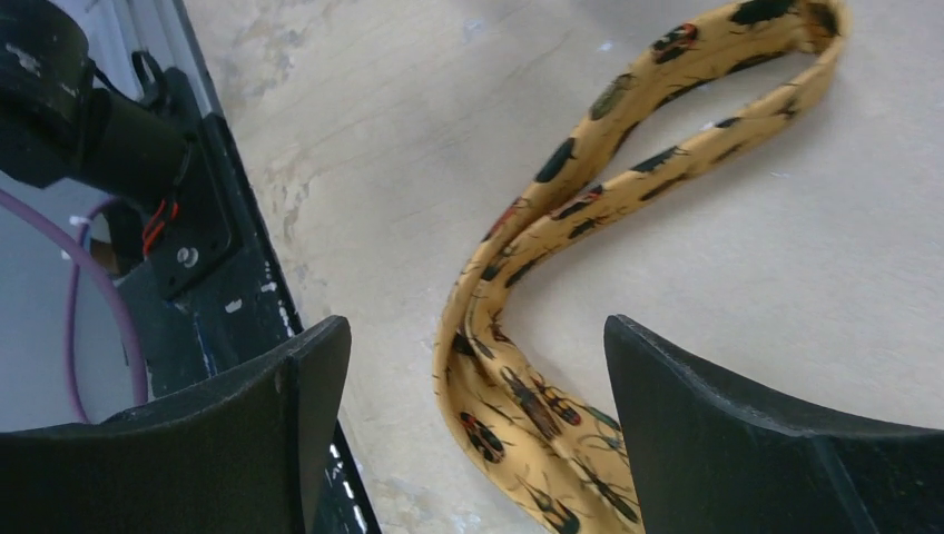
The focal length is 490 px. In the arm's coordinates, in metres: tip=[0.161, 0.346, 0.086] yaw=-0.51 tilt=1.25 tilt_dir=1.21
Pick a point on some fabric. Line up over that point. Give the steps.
Fabric: at (542, 442)
Where the gripper would land: (549, 359)
Offset right in the picture ≈ -0.001 m
Offset up in the picture ≈ -0.035 m
Picture right, in the arm's axes = (cos(yaw), sin(yaw)) = (cos(-0.51), sin(-0.51)) = (0.873, -0.488)
Picture up, in the arm's axes = (-sin(yaw), cos(yaw)) = (0.488, 0.873)
Move = offset right * picture right + offset up * picture up = -0.001 * (0.873, -0.488) + (-0.035) * (0.488, 0.873) = (-0.018, -0.030) m
New position = tip + move = (0.161, 0.346) + (-0.018, -0.030) = (0.143, 0.316) m
Length of the move = sqrt((-0.018)^2 + (-0.030)^2) = 0.035 m
Already lined up (within 0.02 m)? 0.035 >= 0.02, so no
